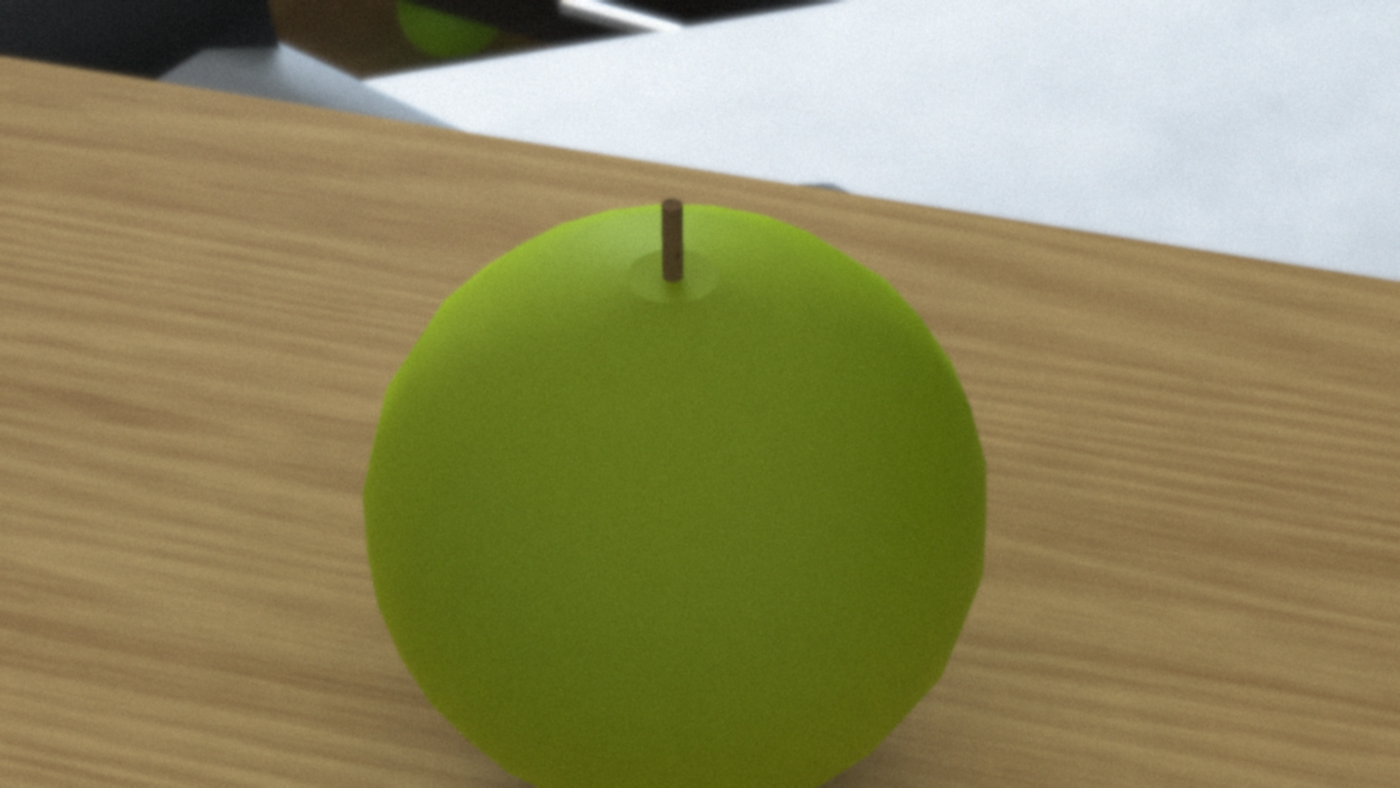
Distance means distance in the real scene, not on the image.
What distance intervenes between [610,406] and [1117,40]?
3.528 ft

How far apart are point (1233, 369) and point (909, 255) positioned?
0.177 ft

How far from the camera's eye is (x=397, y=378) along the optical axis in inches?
17.94

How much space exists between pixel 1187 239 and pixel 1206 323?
0.83 meters

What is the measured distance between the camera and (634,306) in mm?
437

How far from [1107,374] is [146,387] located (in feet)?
0.45

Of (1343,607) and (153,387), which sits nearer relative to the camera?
(1343,607)

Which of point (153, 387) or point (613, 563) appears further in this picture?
point (153, 387)

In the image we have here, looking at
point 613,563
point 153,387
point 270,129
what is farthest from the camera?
point 270,129

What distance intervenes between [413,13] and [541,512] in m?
1.85

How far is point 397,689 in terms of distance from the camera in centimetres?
48.9

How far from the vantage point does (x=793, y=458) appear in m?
0.43

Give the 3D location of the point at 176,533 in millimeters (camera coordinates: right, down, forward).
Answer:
(-72, 19, 515)

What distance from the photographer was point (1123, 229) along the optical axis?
4.520 ft

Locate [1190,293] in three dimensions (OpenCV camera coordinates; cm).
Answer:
(7.3, -1.5, 55.8)

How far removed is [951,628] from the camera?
44.9 centimetres

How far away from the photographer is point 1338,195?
4.574 ft

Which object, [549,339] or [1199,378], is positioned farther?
[1199,378]

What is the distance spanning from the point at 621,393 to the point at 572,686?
0.03m

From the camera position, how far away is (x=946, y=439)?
444 mm

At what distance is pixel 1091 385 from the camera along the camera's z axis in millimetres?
540

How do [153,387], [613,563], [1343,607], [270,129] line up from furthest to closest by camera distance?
1. [270,129]
2. [153,387]
3. [1343,607]
4. [613,563]

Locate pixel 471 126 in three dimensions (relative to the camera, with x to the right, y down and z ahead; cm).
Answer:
(-8.7, -10.2, 143.5)
